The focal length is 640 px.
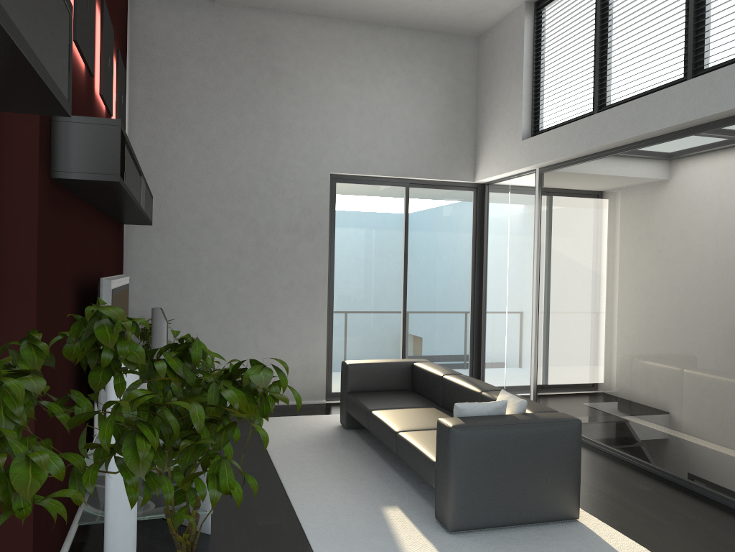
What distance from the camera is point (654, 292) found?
16.8 feet

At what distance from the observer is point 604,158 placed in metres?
5.76

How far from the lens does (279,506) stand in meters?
4.22

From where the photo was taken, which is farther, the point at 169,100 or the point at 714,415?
the point at 169,100

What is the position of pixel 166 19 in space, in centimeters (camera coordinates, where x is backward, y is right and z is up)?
(-691, -219, 278)

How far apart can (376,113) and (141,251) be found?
3.13 meters

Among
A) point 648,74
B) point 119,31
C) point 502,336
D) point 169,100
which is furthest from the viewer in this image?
point 502,336

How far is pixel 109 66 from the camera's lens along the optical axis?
4.78 meters

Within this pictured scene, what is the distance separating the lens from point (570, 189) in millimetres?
6260

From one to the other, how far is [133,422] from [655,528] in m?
3.90

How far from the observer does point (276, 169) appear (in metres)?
7.28

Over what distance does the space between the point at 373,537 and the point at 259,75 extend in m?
5.29

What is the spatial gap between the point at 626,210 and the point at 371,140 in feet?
10.5

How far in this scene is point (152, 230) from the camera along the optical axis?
22.7 feet

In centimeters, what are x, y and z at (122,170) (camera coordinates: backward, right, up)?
(-455, -175, 75)

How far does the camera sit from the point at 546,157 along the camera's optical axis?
6.40m

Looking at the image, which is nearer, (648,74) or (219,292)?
(648,74)

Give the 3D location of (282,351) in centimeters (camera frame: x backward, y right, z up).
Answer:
(-733, -98, -87)

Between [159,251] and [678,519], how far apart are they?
544 centimetres

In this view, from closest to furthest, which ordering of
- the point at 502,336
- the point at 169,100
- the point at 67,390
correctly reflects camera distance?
the point at 67,390 → the point at 169,100 → the point at 502,336

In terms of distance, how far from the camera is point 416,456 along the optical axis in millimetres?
4295

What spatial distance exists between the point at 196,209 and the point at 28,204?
4.33 m
